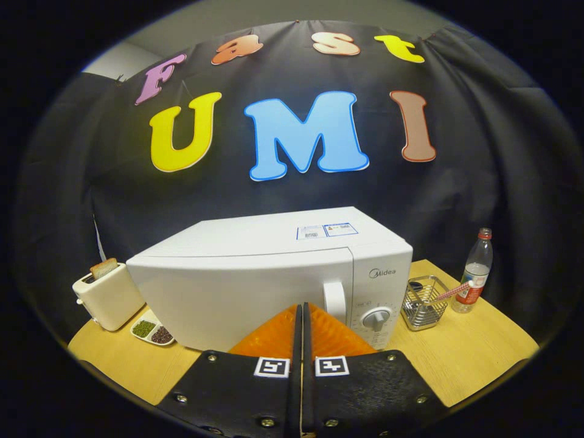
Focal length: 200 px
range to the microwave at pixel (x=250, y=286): 19.4cm
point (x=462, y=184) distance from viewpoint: 47.6cm
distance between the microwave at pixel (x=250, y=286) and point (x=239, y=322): 7.6cm
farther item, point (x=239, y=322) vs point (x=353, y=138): point (x=353, y=138)
